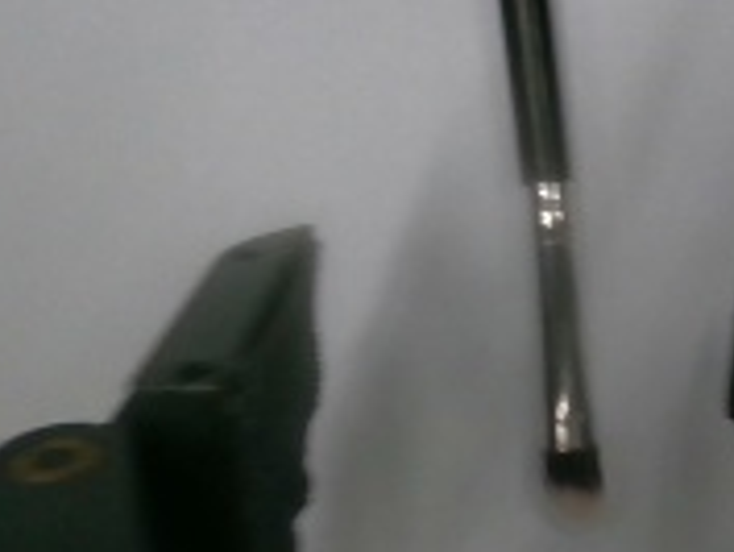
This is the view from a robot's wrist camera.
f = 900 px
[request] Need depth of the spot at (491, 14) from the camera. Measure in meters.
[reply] 0.130
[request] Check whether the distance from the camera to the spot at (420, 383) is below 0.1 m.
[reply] No
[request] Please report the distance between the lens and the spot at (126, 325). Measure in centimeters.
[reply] 14.1
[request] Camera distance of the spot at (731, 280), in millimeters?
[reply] 133
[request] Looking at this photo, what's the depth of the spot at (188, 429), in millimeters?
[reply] 73
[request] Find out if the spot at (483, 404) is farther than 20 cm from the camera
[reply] No
